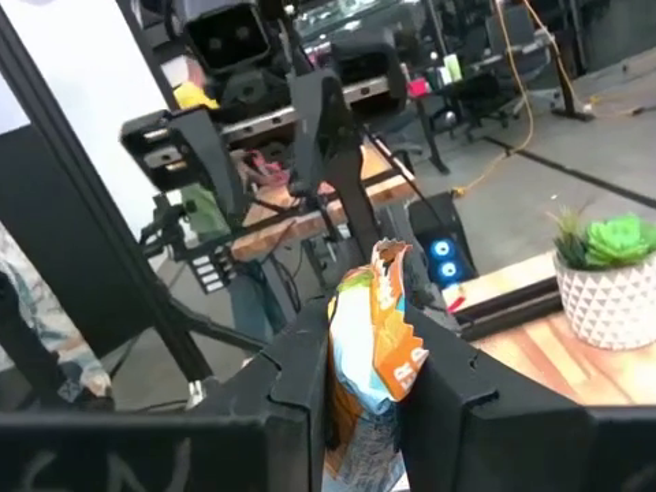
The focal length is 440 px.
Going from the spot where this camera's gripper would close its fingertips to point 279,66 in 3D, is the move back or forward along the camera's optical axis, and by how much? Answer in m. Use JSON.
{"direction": "forward", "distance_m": 0.168}

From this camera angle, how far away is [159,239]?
1831mm

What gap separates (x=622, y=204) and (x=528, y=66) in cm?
206.8

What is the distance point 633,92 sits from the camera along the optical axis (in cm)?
410.0

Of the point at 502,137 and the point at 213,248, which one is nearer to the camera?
the point at 213,248

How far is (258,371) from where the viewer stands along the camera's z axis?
6.8 cm

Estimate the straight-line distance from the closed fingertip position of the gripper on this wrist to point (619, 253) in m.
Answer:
0.58

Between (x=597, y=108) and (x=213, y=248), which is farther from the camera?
(x=597, y=108)

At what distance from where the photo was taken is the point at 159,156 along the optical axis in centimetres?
29.3

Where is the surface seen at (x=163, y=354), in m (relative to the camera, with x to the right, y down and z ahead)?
(-1.163, 0.766, 3.127)

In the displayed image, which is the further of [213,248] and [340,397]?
[213,248]

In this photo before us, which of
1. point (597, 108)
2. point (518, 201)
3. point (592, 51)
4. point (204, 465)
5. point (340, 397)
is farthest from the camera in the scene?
point (592, 51)

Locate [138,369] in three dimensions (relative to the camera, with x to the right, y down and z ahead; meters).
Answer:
(-1.312, 0.856, 3.063)

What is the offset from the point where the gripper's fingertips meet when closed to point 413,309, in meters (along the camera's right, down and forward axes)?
(0.009, -0.004, -0.013)

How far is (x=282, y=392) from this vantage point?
62 mm

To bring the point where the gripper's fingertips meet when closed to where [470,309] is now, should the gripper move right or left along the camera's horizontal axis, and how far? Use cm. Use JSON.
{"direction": "right", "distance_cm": 24.2}

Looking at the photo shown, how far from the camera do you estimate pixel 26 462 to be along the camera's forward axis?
0.03 m

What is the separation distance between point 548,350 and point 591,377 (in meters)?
0.08

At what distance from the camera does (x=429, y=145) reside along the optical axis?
4.58 meters

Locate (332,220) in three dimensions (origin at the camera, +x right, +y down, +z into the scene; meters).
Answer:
(0.017, -0.097, 1.703)

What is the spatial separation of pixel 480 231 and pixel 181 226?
1896 millimetres

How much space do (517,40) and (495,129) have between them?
3.262ft

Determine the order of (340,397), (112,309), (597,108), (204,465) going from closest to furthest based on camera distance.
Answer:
1. (204,465)
2. (340,397)
3. (112,309)
4. (597,108)

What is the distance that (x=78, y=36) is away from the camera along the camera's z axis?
2747mm

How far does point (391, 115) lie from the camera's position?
0.30 meters

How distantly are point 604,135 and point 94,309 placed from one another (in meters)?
4.14

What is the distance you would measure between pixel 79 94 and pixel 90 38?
365mm
